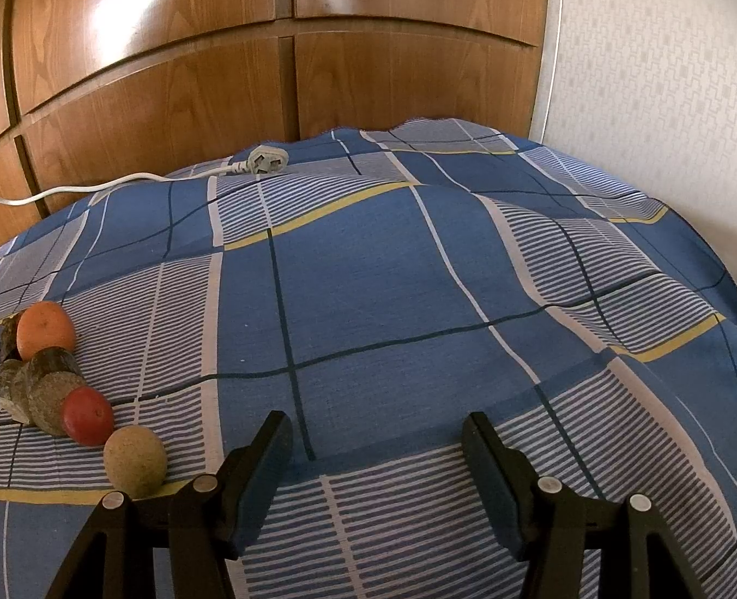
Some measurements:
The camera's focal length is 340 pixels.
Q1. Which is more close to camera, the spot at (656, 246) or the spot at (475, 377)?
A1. the spot at (475, 377)

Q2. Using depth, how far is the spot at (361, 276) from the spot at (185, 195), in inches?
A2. 7 inches

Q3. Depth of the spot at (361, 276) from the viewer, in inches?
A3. 7 inches

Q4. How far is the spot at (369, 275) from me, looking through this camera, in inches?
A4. 7 inches

